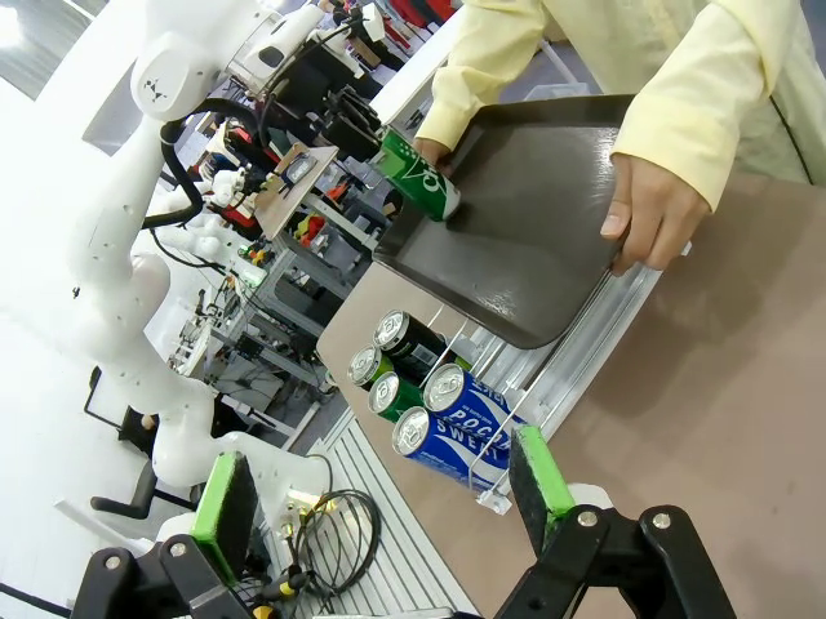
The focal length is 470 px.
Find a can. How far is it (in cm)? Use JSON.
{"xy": [421, 173], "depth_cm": 53.8}
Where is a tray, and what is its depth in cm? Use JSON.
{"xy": [531, 245], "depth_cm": 48.3}
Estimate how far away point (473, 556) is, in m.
0.484
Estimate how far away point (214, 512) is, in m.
0.105
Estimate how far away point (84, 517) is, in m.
0.891
